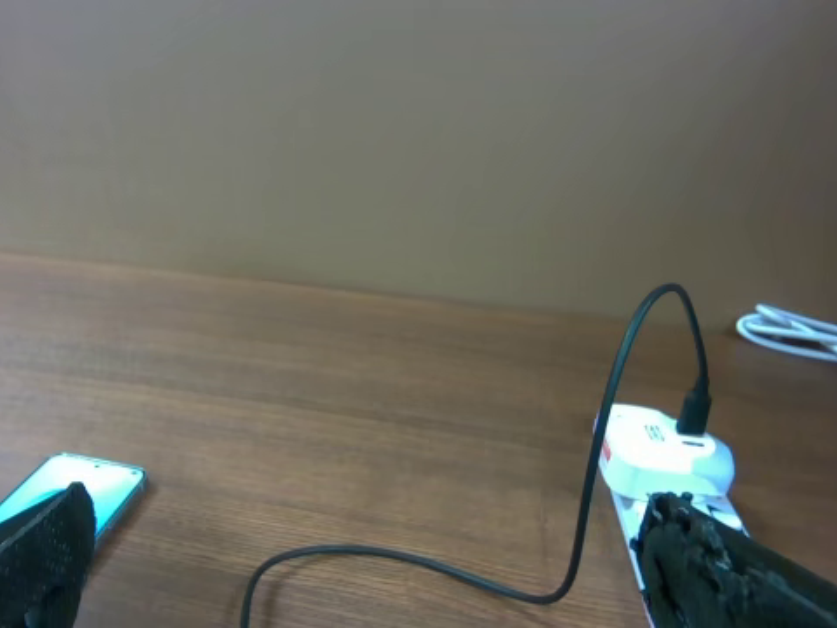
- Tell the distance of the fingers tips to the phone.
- Roughly 11.9 in.
